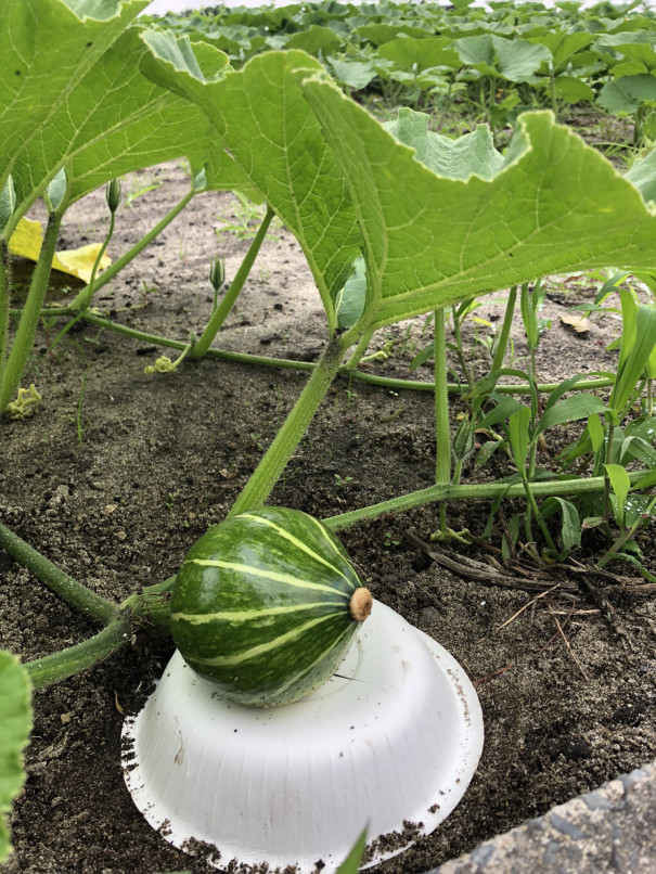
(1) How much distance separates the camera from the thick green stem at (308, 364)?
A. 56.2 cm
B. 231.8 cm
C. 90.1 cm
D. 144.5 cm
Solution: C
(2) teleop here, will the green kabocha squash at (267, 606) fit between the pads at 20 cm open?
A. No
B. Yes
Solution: B
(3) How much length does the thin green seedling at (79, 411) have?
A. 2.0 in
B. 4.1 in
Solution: A
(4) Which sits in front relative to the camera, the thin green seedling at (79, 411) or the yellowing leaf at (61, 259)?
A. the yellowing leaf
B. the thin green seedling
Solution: B
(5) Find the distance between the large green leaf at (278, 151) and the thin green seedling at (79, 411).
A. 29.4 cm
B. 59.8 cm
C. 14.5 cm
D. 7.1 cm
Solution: A
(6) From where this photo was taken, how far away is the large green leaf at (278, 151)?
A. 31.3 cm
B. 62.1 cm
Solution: B
